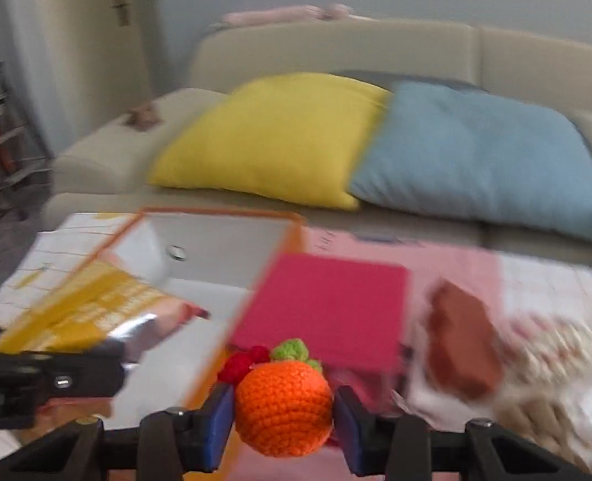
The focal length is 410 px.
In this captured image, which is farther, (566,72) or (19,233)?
(19,233)

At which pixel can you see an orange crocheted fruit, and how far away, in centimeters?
(283, 405), 12.4 centimeters

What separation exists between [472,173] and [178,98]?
979mm

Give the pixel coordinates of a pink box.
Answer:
(324, 305)

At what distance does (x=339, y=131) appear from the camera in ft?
2.267

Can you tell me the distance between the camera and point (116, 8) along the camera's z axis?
2.407 m

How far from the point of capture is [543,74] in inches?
38.02

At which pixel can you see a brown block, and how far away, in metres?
(463, 344), 0.332 metres

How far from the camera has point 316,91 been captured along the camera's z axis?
81.9 cm

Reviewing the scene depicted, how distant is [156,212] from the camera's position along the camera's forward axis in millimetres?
497

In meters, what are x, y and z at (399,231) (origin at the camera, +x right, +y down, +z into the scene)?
(0.157, -0.016, 0.621)

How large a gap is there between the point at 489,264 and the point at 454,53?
830 millimetres

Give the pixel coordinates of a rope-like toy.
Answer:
(551, 360)

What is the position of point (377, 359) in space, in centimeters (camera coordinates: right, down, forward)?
(5.4, 7.7, 26.2)

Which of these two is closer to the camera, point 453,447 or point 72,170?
point 453,447

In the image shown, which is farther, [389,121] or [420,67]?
[420,67]

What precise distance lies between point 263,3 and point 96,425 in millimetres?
1578

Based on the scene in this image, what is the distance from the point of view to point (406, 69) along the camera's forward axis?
3.686 feet

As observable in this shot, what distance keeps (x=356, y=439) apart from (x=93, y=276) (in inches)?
6.37

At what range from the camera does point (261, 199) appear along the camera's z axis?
72.4 cm

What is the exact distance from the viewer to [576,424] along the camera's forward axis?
0.276 meters
